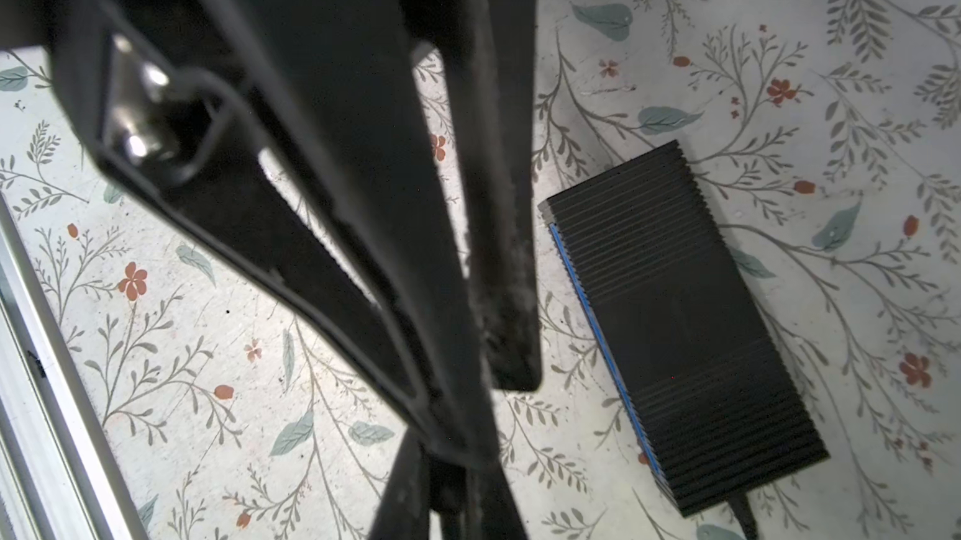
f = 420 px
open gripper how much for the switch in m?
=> 0.068 m
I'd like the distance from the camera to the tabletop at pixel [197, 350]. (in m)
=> 0.231 m
